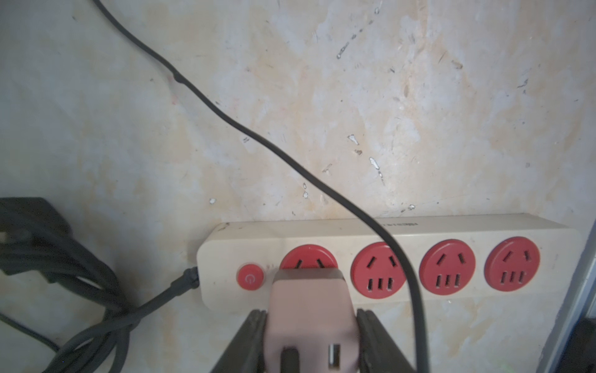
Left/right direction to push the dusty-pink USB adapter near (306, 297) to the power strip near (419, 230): right.
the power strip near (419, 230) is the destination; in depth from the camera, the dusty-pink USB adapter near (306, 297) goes farther
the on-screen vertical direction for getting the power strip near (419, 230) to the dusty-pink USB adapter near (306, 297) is down
